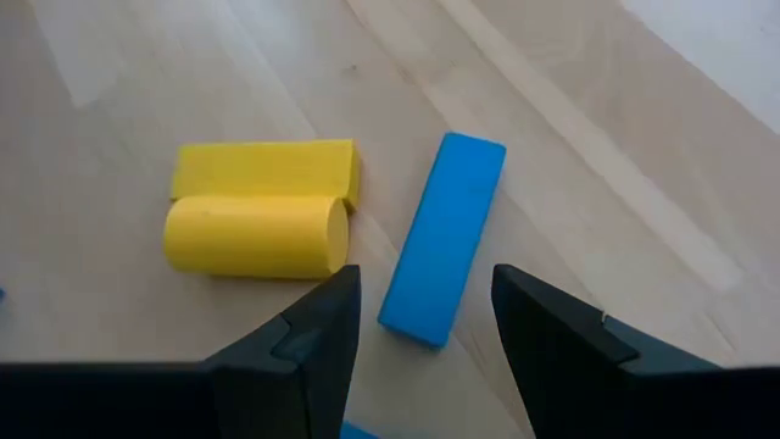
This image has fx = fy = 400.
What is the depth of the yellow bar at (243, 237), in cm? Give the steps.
Real size: about 6.5 cm
Opposite edges: (165, 237), (347, 237)
Size in pixels = 347 - 165 = 182 px
Distance = focal length * real size / size in pixels = 400 * 6.5 / 182 = 14.3 cm
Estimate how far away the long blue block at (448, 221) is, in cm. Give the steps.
Real size: about 7.6 cm
Opposite edges: (410, 335), (476, 138)
Size in pixels = sqrt((476 - 410)^2 + (335 - 138)^2) = 208 px
Distance = focal length * real size / size in pixels = 400 * 7.6 / 208 = 14.6 cm
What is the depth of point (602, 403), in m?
0.061
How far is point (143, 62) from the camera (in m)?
0.207
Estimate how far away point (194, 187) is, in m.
0.157
